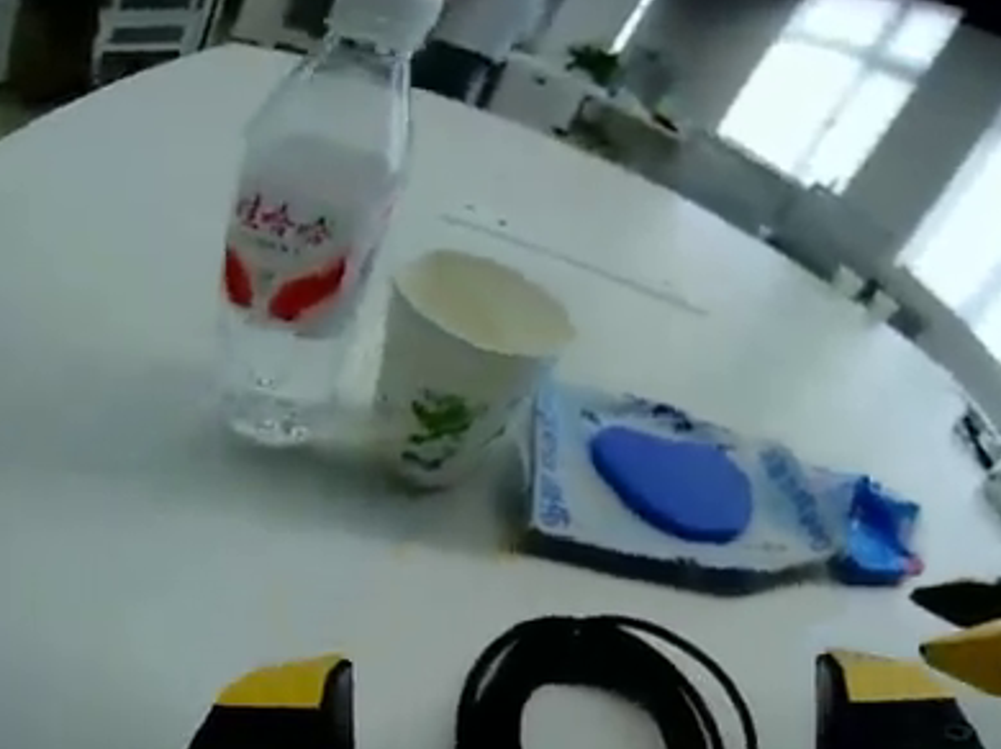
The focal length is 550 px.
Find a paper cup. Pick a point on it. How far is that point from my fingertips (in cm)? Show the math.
Where the fingertips would meet: pixel (556, 641), depth ≈ 12.4 cm
Paper cup: pixel (458, 365), depth ≈ 17.6 cm
Forward = object depth - fingertip depth = 17.6 - 12.4 = 5.2 cm
Right of the fingertips ≈ -3.3 cm
Down from the fingertips ≈ -7.2 cm
Total distance = √(forward² + right² + down²) = √(5.2² + (-3.3)² + (-7.2)²) = 9.5 cm
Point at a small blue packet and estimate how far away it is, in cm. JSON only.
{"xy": [876, 527], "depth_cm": 37.5}
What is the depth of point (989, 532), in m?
0.596
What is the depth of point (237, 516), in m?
0.170
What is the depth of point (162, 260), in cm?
23.6
